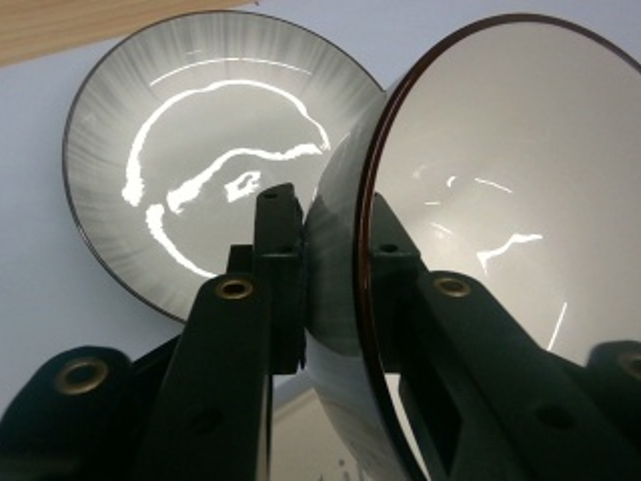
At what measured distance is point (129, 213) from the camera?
209mm

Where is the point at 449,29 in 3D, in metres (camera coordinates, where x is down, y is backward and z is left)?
(-0.165, -0.346, -0.100)

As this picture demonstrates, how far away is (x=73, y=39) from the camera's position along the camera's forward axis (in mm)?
248

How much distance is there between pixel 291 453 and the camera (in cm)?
20.8

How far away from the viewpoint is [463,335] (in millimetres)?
62

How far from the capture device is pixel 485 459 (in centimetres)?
5.1

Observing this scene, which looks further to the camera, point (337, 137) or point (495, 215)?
point (337, 137)

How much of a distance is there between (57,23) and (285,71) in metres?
0.143

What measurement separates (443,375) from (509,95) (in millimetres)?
90

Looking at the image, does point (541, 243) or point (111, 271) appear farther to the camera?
point (111, 271)

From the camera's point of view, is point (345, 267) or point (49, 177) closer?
point (345, 267)

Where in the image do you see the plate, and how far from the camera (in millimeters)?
(203, 189), 233 millimeters

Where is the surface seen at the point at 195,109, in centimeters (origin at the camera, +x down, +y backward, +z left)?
(-7.4, -23.9, 7.1)

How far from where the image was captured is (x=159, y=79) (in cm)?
22.8

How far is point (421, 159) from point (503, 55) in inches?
1.42

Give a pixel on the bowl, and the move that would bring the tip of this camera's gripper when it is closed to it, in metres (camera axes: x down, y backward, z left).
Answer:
[523,201], offset (-0.019, -0.037, -0.066)

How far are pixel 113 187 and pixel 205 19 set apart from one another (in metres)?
0.109

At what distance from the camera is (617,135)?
0.138 meters

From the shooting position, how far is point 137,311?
206 millimetres
